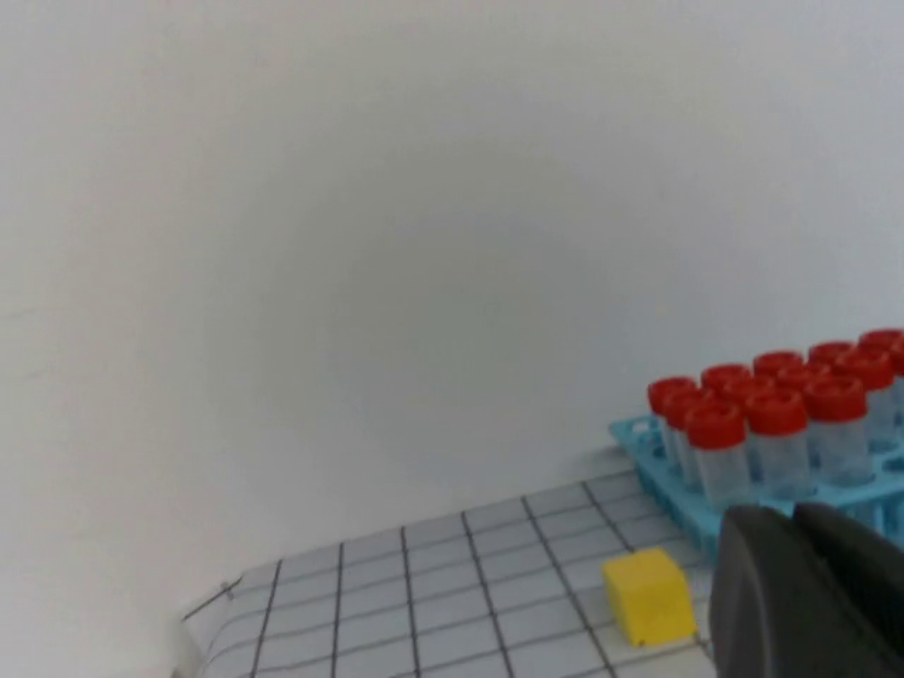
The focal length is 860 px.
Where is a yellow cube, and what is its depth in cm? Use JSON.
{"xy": [650, 598], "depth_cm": 45.9}
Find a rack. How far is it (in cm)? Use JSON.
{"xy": [664, 488], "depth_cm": 53.8}
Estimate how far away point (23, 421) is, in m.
0.672
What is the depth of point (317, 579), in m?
0.660
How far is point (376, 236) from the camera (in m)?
0.652
